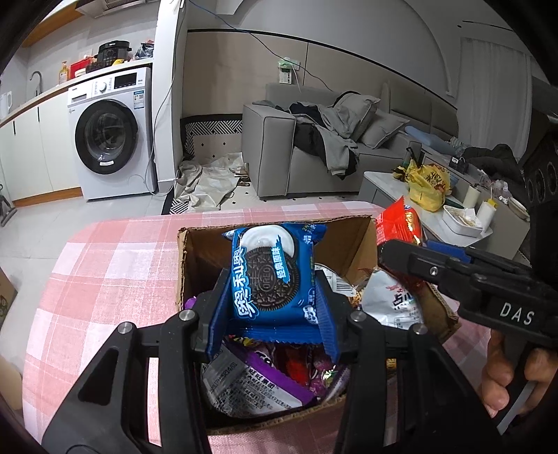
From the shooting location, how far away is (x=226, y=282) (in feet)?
0.33

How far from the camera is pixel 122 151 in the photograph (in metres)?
1.28

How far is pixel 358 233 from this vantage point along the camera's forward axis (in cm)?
27.7

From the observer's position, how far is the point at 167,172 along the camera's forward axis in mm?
1669

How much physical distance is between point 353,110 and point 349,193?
3.117 feet

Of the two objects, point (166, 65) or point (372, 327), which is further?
point (166, 65)

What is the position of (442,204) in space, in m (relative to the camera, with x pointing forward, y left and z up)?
(1.014, -1.047, 0.097)

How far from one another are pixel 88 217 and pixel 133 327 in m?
1.94

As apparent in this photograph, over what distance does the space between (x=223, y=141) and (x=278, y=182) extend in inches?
39.96

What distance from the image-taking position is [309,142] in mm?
1687

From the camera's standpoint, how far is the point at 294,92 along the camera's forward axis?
2.25 metres

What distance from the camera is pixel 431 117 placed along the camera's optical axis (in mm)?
2829

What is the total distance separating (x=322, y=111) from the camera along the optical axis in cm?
207.1

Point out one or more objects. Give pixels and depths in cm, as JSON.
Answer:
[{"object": "cookie pack", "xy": [274, 276], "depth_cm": 10.1}, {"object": "cardboard box", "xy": [195, 251], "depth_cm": 21.5}]

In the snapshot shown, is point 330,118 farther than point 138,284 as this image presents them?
Yes

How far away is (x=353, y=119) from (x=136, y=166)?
2.15 m

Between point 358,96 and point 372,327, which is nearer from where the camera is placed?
point 372,327

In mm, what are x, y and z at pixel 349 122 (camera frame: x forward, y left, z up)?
(2034, -823, 1057)
